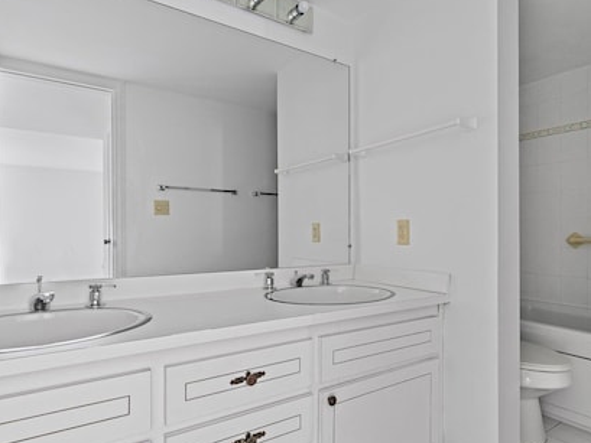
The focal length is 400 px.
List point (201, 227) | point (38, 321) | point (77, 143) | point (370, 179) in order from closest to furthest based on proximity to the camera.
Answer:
1. point (38, 321)
2. point (77, 143)
3. point (201, 227)
4. point (370, 179)

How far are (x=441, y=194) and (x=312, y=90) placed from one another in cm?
83

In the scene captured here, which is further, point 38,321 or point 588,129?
point 588,129

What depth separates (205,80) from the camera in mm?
1727

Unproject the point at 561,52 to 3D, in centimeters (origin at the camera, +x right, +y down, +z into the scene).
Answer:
(168, -106, 257)

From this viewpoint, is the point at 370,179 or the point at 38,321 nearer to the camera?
the point at 38,321

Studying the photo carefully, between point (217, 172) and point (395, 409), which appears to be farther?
point (217, 172)

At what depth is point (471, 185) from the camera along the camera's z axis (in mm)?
1553

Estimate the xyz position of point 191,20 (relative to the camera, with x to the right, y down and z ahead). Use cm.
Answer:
(-42, -81, 167)

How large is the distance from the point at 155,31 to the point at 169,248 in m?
0.84

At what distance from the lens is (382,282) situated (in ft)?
6.26

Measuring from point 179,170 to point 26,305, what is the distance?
0.71 m

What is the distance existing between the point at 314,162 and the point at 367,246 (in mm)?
502

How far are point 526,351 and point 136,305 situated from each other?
1.86 metres

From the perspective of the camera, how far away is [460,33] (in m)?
1.62

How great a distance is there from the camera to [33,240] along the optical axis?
1.31 meters

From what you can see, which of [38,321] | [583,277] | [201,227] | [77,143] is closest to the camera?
[38,321]

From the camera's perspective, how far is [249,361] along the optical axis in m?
1.10

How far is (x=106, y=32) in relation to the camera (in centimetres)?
149

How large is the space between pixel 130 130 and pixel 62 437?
1.06 meters

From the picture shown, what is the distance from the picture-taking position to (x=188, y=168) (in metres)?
1.65

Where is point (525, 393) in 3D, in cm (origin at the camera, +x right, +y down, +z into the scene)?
(110, 82, 188)

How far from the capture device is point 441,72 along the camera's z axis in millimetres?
1694
